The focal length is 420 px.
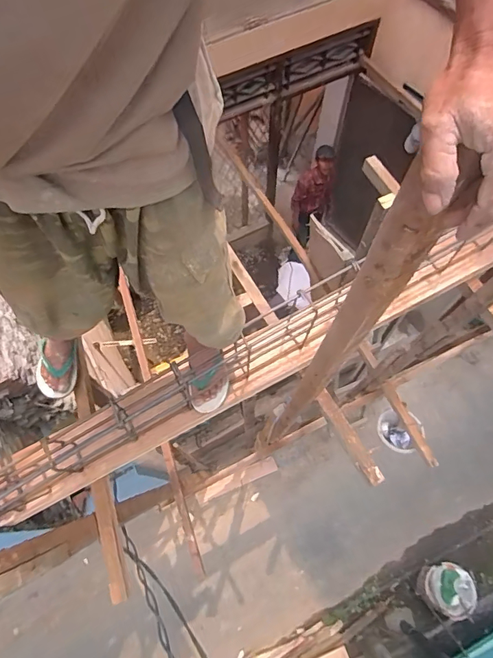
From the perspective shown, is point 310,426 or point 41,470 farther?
point 310,426

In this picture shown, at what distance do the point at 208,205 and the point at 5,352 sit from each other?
1.047m

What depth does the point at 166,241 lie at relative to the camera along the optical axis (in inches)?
22.54

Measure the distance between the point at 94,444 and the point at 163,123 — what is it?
912 mm

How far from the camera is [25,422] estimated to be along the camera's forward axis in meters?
1.507

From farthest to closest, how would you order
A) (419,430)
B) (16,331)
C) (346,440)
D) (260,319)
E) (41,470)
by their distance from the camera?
(419,430)
(16,331)
(260,319)
(346,440)
(41,470)

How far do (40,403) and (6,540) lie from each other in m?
0.625

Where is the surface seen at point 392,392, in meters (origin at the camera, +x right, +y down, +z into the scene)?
(0.852, 0.371, 2.468)

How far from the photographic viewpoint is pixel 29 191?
0.442 metres

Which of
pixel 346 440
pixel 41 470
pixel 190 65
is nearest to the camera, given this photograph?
pixel 190 65

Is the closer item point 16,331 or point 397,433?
point 16,331

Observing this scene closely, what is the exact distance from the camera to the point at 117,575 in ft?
3.449

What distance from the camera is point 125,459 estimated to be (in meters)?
1.123

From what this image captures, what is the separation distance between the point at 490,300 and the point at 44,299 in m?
1.202

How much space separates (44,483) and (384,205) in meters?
1.381

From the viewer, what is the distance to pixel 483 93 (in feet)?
0.899

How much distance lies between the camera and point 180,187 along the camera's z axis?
508mm

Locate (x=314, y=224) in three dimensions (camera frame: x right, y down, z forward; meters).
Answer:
(0.349, -0.534, 2.156)

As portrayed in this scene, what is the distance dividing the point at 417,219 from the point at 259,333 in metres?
0.916

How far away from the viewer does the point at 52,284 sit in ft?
2.292

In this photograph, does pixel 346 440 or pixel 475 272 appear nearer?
pixel 346 440

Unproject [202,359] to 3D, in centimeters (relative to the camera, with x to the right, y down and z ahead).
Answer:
(-12.0, 8.3, 114.4)

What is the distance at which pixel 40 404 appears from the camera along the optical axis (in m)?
1.459
